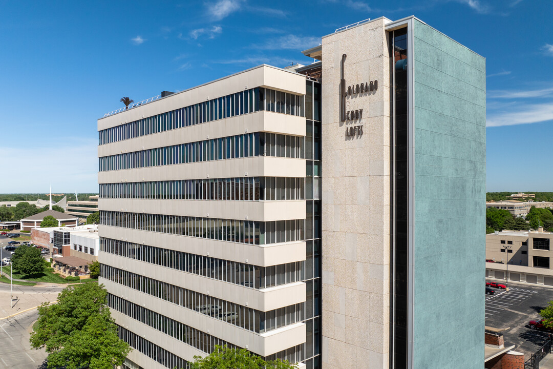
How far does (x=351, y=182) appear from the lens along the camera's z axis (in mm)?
33500

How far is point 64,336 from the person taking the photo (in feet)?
156

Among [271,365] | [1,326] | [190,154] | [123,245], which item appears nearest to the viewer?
[271,365]

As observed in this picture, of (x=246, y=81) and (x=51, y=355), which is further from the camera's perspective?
(x=51, y=355)

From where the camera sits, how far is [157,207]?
45969 millimetres

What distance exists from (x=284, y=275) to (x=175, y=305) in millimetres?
15972

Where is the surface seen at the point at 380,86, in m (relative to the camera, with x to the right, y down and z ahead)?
(8.72, -8.20, 31.41)

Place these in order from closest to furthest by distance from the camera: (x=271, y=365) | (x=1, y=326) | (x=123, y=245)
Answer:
(x=271, y=365), (x=123, y=245), (x=1, y=326)

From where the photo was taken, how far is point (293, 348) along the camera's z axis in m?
34.4

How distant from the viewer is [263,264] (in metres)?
31.8

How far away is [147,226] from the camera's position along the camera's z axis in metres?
48.0

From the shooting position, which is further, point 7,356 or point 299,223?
point 7,356

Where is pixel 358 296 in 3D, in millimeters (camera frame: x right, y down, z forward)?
(7190, 9789, 32844)

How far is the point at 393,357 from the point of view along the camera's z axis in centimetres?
3164

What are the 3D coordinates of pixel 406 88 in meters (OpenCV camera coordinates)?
(10.83, -8.01, 31.33)

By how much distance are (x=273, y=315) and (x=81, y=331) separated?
2874 centimetres

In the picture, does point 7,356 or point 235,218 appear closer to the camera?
point 235,218

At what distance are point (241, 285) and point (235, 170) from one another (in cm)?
1049

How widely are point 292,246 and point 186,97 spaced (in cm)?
2033

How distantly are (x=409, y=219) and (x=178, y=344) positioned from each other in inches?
1136

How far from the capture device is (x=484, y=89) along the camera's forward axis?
40.2m

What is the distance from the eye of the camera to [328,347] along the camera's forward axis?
35188 millimetres

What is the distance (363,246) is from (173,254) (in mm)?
22366
